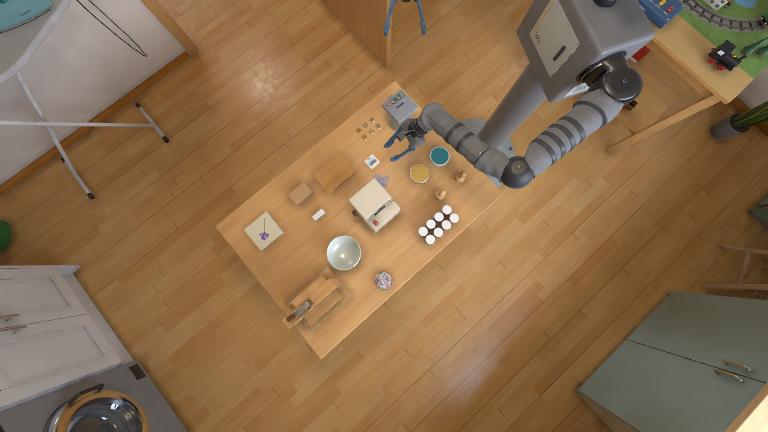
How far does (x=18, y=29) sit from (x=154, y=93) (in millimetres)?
914

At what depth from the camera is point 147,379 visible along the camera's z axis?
187.2 centimetres

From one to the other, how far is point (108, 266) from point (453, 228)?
228.2 centimetres

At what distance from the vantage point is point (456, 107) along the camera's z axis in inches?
86.47

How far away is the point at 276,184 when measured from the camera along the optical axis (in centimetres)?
132.4

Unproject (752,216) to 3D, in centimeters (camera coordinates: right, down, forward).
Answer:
(253.3, 0.3, 207.0)

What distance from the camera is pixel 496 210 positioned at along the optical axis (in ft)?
6.81

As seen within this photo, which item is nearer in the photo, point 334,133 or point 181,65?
point 334,133

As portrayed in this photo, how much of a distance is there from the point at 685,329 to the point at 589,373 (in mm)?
576

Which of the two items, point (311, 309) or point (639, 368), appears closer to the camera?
point (311, 309)

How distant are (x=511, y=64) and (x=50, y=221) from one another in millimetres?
3450

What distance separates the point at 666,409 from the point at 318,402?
5.923 ft

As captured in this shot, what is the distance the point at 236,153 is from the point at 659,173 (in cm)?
299.0

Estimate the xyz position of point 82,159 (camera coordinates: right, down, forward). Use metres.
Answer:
(-2.138, -0.401, 2.135)

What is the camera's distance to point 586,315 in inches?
77.48

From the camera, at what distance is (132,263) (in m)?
2.02

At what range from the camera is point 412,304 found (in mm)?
1979

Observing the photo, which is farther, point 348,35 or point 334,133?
point 348,35

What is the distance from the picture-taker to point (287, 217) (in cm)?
130.1

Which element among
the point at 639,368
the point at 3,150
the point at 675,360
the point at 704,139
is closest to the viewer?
the point at 675,360

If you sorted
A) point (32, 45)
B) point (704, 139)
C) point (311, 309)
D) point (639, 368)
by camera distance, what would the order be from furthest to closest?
point (704, 139), point (639, 368), point (32, 45), point (311, 309)

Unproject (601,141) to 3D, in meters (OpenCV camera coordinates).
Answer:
(1.557, -0.533, 2.155)

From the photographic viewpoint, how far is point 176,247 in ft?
6.69
